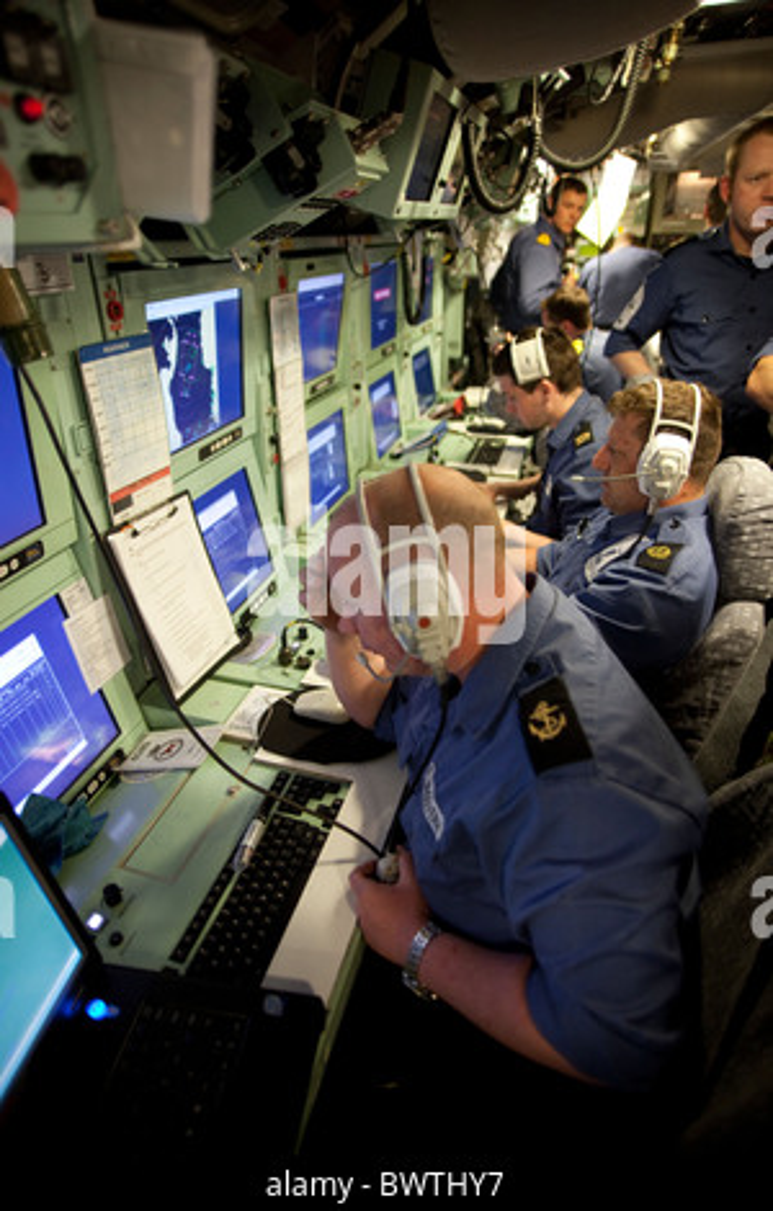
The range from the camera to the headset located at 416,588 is 76.9 cm.
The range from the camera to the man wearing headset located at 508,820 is 80.0 cm.
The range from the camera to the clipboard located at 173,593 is 119.4 cm.
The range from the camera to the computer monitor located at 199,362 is 126.1 cm.
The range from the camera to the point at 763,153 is 167.0 cm.
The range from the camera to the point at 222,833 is 104.7 cm.
